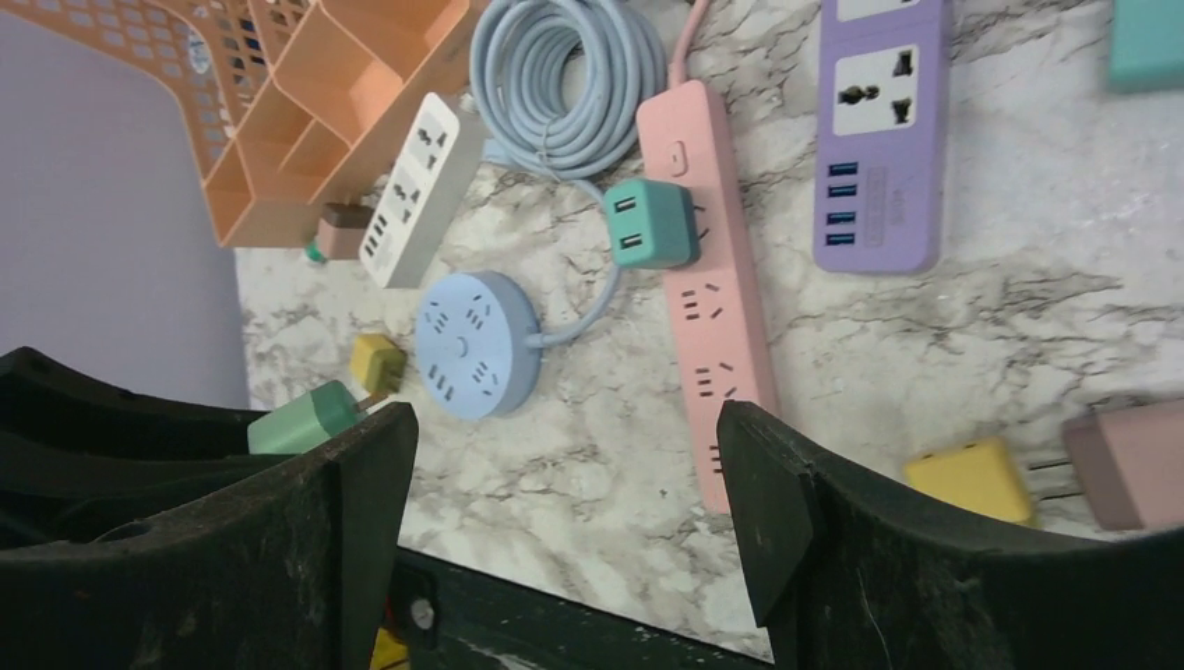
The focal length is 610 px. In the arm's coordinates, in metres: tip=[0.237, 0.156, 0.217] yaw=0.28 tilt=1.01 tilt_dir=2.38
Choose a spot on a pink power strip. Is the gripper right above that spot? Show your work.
Pink power strip: at (712, 293)
Going straight down, the gripper lands at: (828, 354)
Offset right in the image ≈ -0.051 m
Offset up in the image ≈ 0.031 m
Image right, in the arm's axes = (cos(yaw), sin(yaw)) = (cos(0.28), sin(0.28)) = (0.961, 0.276)
Image up, in the arm's axes = (-sin(yaw), cos(yaw)) = (-0.276, 0.961)
Move = offset right * image right + offset up * image up = -0.051 * (0.961, 0.276) + 0.031 * (-0.276, 0.961) = (-0.058, 0.016) m
New position = tip + move = (0.237, 0.156) + (-0.058, 0.016) = (0.179, 0.172) m
Length of the move = sqrt((-0.058)^2 + 0.016^2) = 0.060 m
Lined up (within 0.02 m)? 0.060 >= 0.02, so no
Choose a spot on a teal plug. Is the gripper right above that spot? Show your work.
Teal plug: at (647, 205)
Going straight down, the gripper lands at: (828, 354)
Offset right in the image ≈ -0.061 m
Offset up in the image ≈ 0.073 m
Image right, in the arm's axes = (cos(yaw), sin(yaw)) = (cos(0.28), sin(0.28)) = (0.961, 0.276)
Image up, in the arm's axes = (-sin(yaw), cos(yaw)) = (-0.276, 0.961)
Move = offset right * image right + offset up * image up = -0.061 * (0.961, 0.276) + 0.073 * (-0.276, 0.961) = (-0.079, 0.053) m
New position = tip + move = (0.237, 0.156) + (-0.079, 0.053) = (0.158, 0.209) m
Length of the move = sqrt((-0.079)^2 + 0.053^2) = 0.095 m
Lined up (within 0.02 m)? 0.095 >= 0.02, so no
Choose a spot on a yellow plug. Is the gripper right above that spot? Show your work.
Yellow plug: at (380, 359)
Going straight down, the gripper lands at: (828, 354)
Offset right in the image ≈ -0.365 m
Offset up in the image ≈ -0.020 m
Image right, in the arm's axes = (cos(yaw), sin(yaw)) = (cos(0.28), sin(0.28)) = (0.961, 0.276)
Image up, in the arm's axes = (-sin(yaw), cos(yaw)) = (-0.276, 0.961)
Move = offset right * image right + offset up * image up = -0.365 * (0.961, 0.276) + (-0.020) * (-0.276, 0.961) = (-0.345, -0.120) m
New position = tip + move = (0.237, 0.156) + (-0.345, -0.120) = (-0.108, 0.036) m
Length of the move = sqrt((-0.345)^2 + (-0.120)^2) = 0.365 m
Lined up (within 0.02 m)? 0.365 >= 0.02, so no
